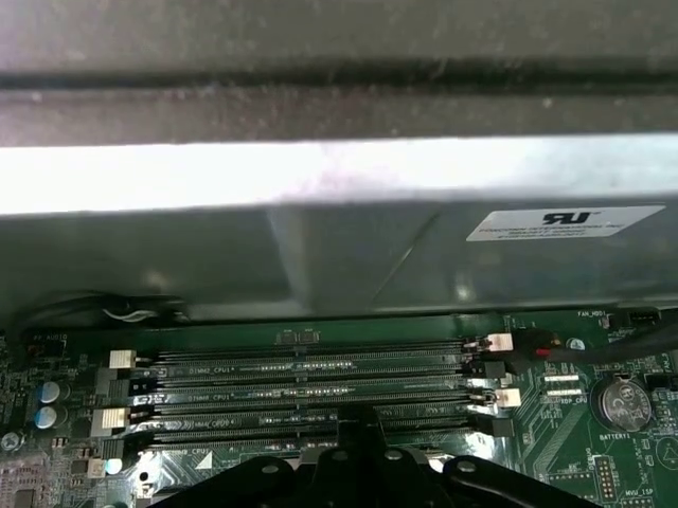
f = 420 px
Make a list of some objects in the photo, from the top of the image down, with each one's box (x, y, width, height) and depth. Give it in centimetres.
1. black cable: [5, 291, 181, 77]; 15.8 cm
2. green motherboard: [0, 309, 678, 199]; 14.6 cm
3. black cable: [540, 323, 138, 41]; 17.1 cm
4. black memory slot: [132, 346, 331, 33]; 16.6 cm
5. black memory slot: [129, 374, 334, 32]; 16.2 cm
6. silver capacitor: [38, 381, 33, 23]; 15.6 cm
7. black memory slot: [135, 399, 332, 33]; 16.4 cm
8. silver capacitor: [34, 405, 34, 25]; 15.4 cm
9. black memory slot: [154, 417, 314, 26]; 15.9 cm
10. black memory slot: [142, 425, 333, 30]; 15.8 cm

